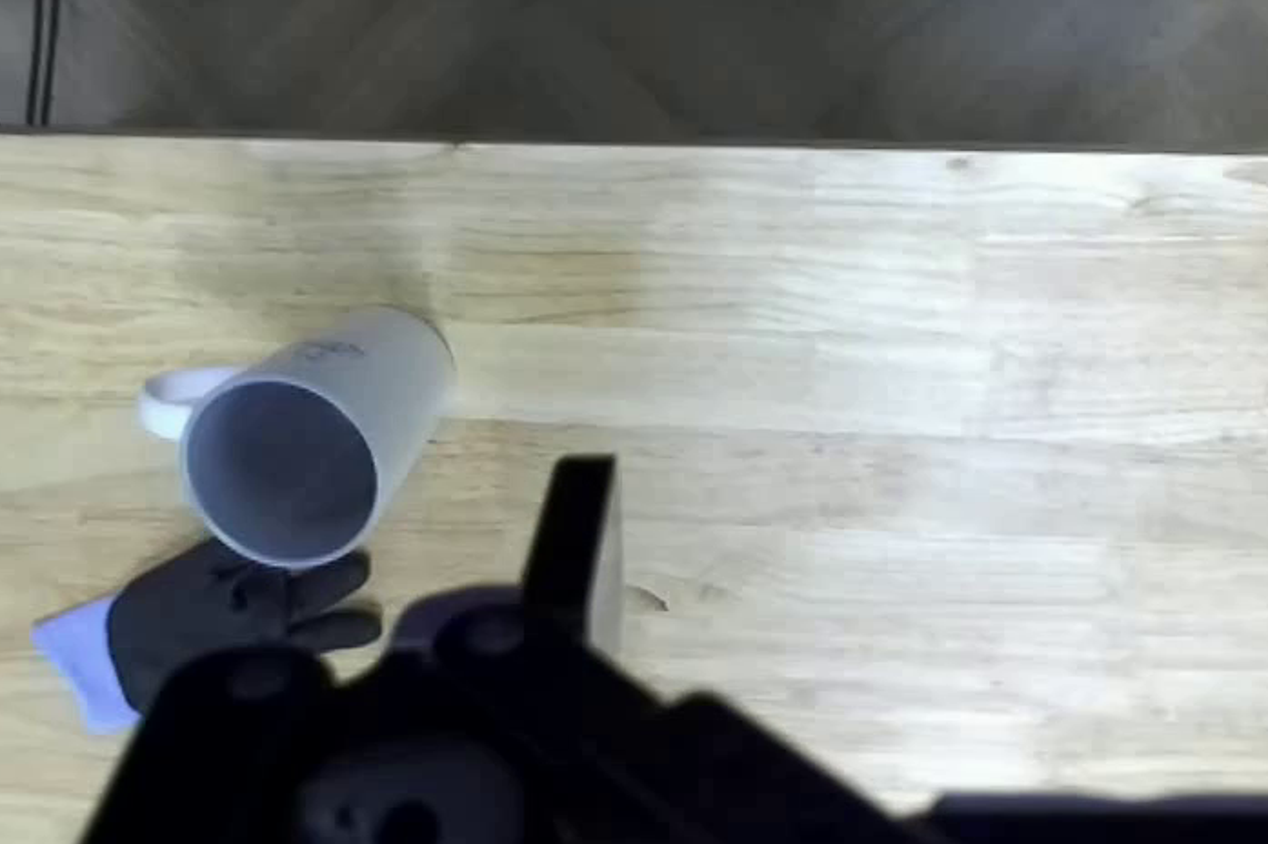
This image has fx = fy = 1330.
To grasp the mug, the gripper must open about 116 millimeters.
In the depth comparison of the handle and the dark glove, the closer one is the handle.
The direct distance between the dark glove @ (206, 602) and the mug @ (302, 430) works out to 128 millimeters.
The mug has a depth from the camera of 629 millimeters.
